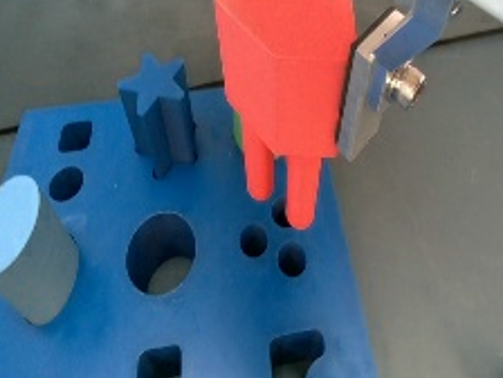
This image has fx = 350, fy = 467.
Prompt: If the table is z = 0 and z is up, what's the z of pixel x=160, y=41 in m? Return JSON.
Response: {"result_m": 0.035}

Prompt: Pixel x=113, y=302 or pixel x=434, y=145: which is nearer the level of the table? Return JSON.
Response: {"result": "pixel x=434, y=145"}

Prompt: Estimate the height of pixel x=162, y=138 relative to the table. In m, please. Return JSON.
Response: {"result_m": 0.074}

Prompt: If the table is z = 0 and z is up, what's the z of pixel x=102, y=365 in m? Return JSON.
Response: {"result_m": 0.049}

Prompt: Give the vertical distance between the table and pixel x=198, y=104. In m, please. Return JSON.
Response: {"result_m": 0.049}

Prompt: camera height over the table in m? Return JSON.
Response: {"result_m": 0.255}

